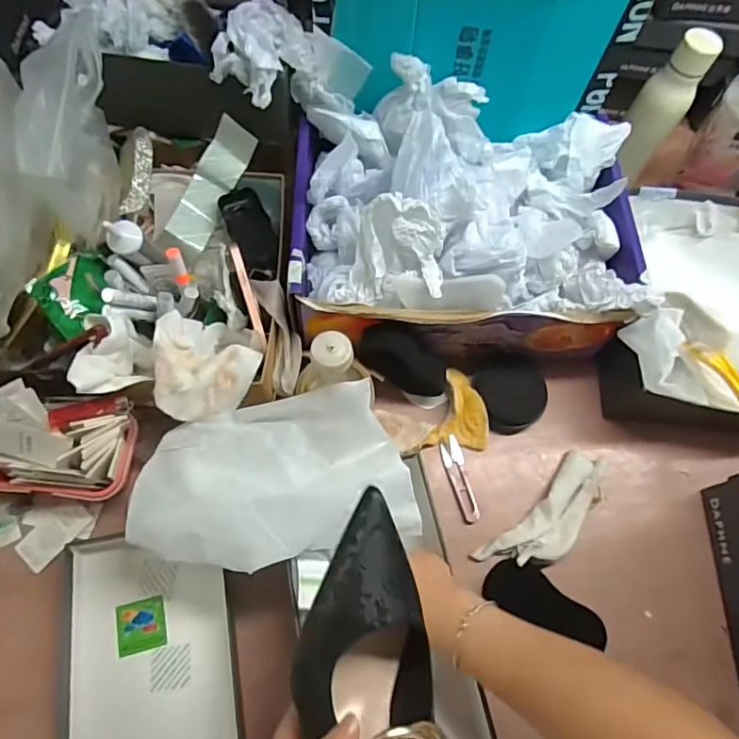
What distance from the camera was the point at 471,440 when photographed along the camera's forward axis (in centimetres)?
65.1

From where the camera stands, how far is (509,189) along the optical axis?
2.030 ft

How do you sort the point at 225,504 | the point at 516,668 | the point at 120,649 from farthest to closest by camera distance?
the point at 120,649 > the point at 225,504 > the point at 516,668

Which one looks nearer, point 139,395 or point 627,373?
point 139,395

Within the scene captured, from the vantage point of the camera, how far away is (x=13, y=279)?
538 millimetres

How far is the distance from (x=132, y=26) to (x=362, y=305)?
1.345 ft

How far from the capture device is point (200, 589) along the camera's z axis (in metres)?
0.57

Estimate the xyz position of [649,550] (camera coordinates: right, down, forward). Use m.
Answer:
(0.329, 0.212, 0.617)

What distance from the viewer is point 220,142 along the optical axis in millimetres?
656

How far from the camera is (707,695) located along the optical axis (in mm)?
561

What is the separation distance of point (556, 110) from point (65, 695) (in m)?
0.84

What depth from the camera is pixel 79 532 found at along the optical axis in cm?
58.5

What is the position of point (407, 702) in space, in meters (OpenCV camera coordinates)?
(0.023, 0.204, 0.322)

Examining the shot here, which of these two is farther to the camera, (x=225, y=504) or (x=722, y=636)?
(x=722, y=636)

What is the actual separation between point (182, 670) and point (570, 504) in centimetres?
45.8

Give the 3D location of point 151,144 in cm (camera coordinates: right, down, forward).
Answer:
(-26.6, -27.4, 64.0)

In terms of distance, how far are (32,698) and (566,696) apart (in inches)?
20.30

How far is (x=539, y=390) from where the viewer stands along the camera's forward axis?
66.0 centimetres

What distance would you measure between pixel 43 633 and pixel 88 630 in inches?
1.82

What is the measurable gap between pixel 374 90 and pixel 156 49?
253mm

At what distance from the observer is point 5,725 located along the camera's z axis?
516mm

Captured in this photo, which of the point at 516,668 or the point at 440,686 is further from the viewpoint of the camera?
the point at 440,686

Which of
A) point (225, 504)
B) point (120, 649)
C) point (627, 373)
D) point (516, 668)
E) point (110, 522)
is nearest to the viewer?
point (516, 668)
